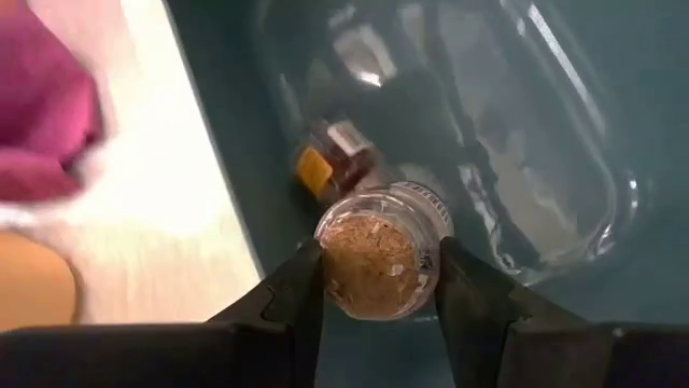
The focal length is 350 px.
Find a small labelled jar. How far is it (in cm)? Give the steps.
Pixel: (381, 231)
Endpoints: (375, 187), (401, 317)
Span in the image = √((401 − 375)² + (317 − 187)²) = 133 px
Real span ≈ 3.8 cm
Distance from the camera = focal length × real span / span in the image = 350 × 3.8 / 133 = 10.0 cm
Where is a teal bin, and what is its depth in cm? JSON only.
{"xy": [515, 96], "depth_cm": 19.2}
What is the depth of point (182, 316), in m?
0.23
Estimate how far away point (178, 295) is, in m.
0.23
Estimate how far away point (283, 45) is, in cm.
23.3
